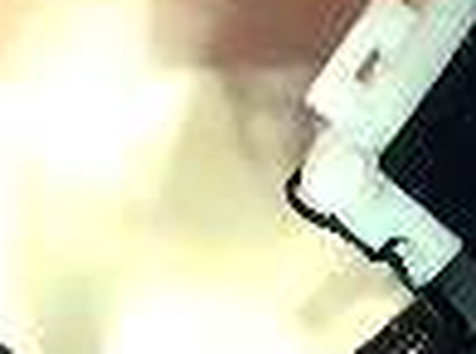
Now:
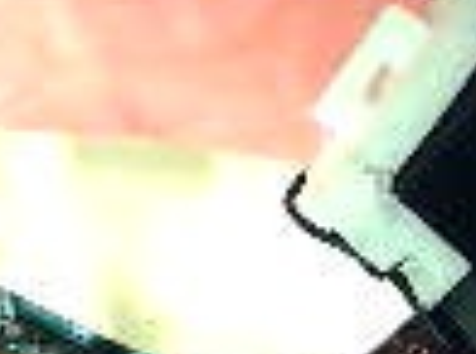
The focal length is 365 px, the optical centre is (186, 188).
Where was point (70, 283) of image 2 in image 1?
out of view
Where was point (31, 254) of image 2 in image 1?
out of view
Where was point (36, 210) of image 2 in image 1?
out of view
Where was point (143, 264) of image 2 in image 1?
[88, 278]
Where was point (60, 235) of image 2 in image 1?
out of view
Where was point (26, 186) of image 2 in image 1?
out of view
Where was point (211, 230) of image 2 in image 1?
[197, 237]
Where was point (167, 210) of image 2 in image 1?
[131, 198]
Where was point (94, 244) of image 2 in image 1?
[24, 240]
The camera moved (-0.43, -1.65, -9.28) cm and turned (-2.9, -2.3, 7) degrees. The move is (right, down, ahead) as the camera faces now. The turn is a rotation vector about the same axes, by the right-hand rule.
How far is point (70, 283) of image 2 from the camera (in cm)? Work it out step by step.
In image 1: out of view, so can't triangulate
Depth ~ 32.6 cm
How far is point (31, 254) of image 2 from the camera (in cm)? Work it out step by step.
In image 1: out of view, so can't triangulate
Depth ~ 32.8 cm
